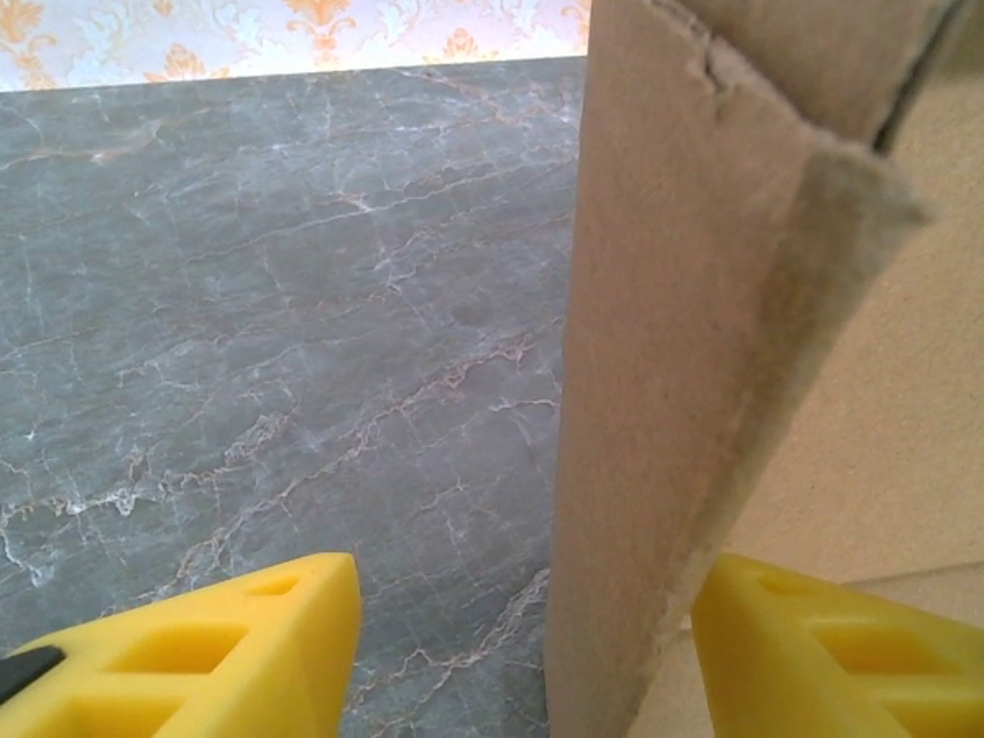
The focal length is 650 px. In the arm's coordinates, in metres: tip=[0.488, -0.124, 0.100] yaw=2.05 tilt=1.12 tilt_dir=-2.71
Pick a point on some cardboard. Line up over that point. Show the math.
Cardboard: pixel (743, 207)
Going straight down, the gripper lands at: (498, 694)
Offset right in the image ≈ 0.009 m
Offset up in the image ≈ 0.003 m
Image right, in the arm's axes = (cos(yaw), sin(yaw)) = (cos(2.05), sin(2.05)) = (-0.461, 0.887)
Image up, in the arm's axes = (-sin(yaw), cos(yaw)) = (-0.887, -0.461)
Move = offset right · image right + offset up · image up = 0.009 · (-0.461, 0.887) + 0.003 · (-0.887, -0.461) = (-0.007, 0.007) m
Target = tip + move = (0.488, -0.124) + (-0.007, 0.007) = (0.481, -0.117) m
Length of the move = √((-0.007)² + 0.007²) = 0.010 m
Lined up before the move (within 0.02 m)? 0.010 < 0.02, so yes
